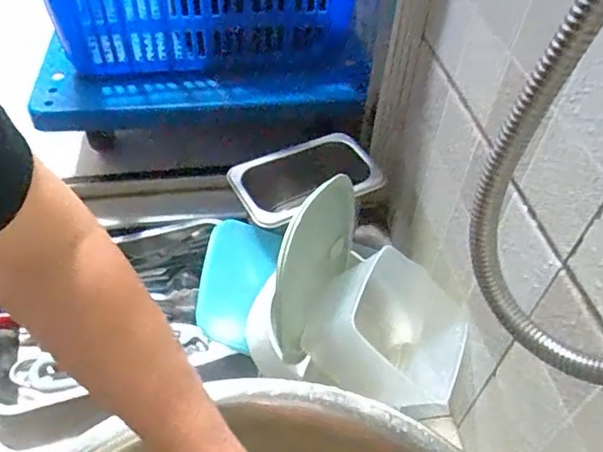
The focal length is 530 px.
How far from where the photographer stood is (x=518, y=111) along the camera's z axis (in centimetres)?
24.5

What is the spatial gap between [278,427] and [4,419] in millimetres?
310

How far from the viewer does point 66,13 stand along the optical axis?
658 millimetres

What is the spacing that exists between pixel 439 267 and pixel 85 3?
1.737ft

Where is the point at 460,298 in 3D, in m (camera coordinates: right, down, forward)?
(0.159, 0.073, 0.544)

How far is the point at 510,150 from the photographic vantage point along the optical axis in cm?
25.4

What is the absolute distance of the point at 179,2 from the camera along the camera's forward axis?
66.4 centimetres

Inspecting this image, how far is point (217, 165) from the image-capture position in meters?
0.78

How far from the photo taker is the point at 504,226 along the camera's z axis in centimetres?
44.3

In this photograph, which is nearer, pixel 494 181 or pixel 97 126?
pixel 494 181

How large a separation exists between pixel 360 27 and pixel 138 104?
34.8 centimetres

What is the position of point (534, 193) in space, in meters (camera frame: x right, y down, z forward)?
(0.172, -0.024, 0.404)

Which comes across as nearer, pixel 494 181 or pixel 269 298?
pixel 494 181

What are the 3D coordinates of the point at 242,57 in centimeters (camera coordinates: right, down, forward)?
(-8.0, -22.9, 72.0)

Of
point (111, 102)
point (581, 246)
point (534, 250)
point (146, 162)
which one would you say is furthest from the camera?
point (146, 162)

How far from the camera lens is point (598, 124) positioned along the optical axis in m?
0.33

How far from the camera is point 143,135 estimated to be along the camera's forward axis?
754 millimetres

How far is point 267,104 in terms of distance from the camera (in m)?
0.72

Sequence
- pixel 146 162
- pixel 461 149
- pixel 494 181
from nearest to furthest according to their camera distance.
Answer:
pixel 494 181 → pixel 461 149 → pixel 146 162

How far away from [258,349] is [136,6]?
1.453 feet

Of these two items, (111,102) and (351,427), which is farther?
(111,102)

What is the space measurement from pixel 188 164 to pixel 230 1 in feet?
0.77

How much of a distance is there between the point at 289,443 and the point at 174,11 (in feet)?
1.73
